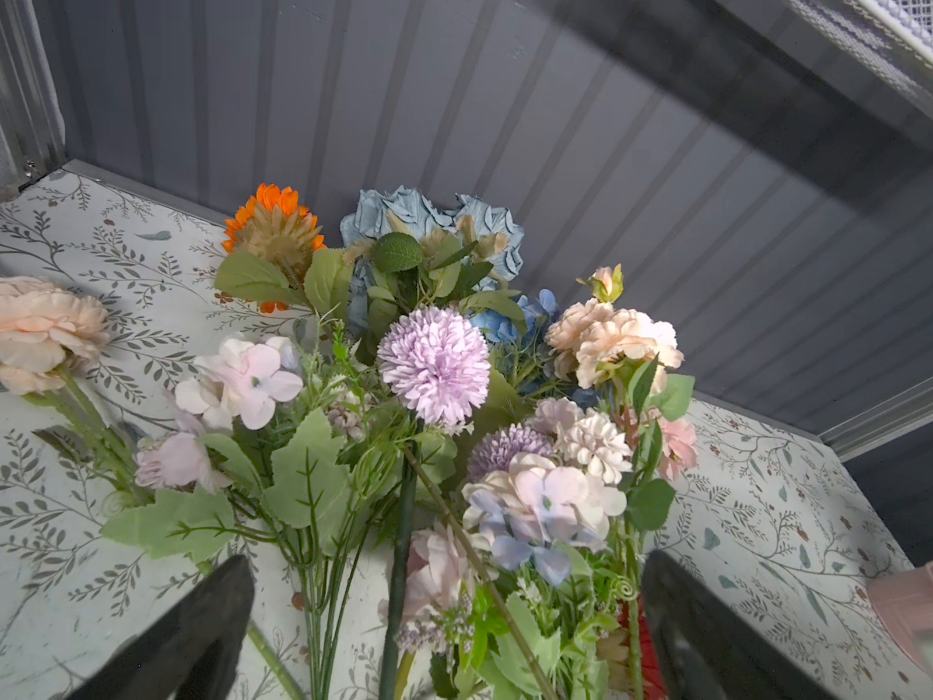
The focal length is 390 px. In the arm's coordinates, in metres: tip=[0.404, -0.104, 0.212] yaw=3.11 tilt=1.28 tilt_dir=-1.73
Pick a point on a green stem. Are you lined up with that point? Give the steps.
Green stem: at (260, 643)
Going straight down, the gripper lands at: (319, 685)
Gap right in the image ~ -0.034 m
Gap up in the image ~ 0.019 m
Image right, in the arm's axes = (cos(yaw), sin(yaw)) = (cos(3.11), sin(3.11)) = (-1.000, 0.032)
Image up, in the arm's axes = (-sin(yaw), cos(yaw)) = (-0.032, -1.000)
Move = gap right * image right + gap up * image up = -0.034 * (-1.000, 0.032) + 0.019 * (-0.032, -1.000) = (0.033, -0.020) m
Target = tip + move = (0.404, -0.104) + (0.033, -0.020) = (0.437, -0.124) m
Length of the move = sqrt(0.033**2 + (-0.020)**2) = 0.039 m
Lined up (within 0.02 m)? 0.039 >= 0.02, so no
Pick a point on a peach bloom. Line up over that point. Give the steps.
Peach bloom: at (23, 322)
Going straight down, the gripper lands at: (319, 685)
Gap right in the image ~ -0.214 m
Gap up in the image ~ 0.151 m
Image right, in the arm's axes = (cos(yaw), sin(yaw)) = (cos(3.11), sin(3.11)) = (-1.000, 0.032)
Image up, in the arm's axes = (-sin(yaw), cos(yaw)) = (-0.032, -1.000)
Move = gap right * image right + gap up * image up = -0.214 * (-1.000, 0.032) + 0.151 * (-0.032, -1.000) = (0.209, -0.158) m
Target = tip + move = (0.404, -0.104) + (0.209, -0.158) = (0.613, -0.262) m
Length of the move = sqrt(0.209**2 + (-0.158)**2) = 0.262 m
Lined up before the move (within 0.02 m)? 0.262 >= 0.02, so no
